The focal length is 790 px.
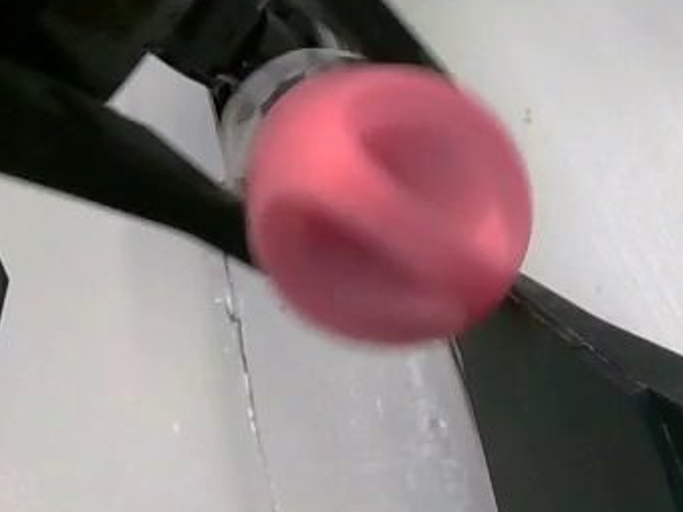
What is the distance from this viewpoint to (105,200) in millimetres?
157

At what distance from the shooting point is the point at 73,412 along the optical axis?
0.652 meters

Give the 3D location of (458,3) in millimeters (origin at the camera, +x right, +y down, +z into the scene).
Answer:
(80, -173, 537)

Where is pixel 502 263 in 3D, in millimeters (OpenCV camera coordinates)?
(22, 1, 115)

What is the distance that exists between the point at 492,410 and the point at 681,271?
1.024 feet

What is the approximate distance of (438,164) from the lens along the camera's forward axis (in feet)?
0.378

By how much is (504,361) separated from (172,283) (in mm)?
524

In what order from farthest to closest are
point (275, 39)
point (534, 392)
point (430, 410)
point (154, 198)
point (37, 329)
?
point (37, 329) → point (275, 39) → point (430, 410) → point (154, 198) → point (534, 392)

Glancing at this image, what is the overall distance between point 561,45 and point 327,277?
1.340 ft

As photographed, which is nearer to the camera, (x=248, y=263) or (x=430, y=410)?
(x=248, y=263)

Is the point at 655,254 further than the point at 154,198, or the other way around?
the point at 655,254

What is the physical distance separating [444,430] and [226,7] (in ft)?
0.938

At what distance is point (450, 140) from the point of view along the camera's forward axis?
115mm

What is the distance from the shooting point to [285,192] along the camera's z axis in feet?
0.368

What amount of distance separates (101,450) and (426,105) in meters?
0.568

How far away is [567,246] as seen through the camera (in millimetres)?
446

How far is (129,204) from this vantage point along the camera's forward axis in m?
0.160

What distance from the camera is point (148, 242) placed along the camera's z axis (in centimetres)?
65.5

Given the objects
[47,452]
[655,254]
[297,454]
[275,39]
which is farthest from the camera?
[47,452]

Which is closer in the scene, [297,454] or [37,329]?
[297,454]

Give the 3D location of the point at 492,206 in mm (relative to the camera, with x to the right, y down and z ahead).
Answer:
(21, -7, 115)

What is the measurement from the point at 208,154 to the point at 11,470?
0.324 metres

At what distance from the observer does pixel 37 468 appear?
659 millimetres
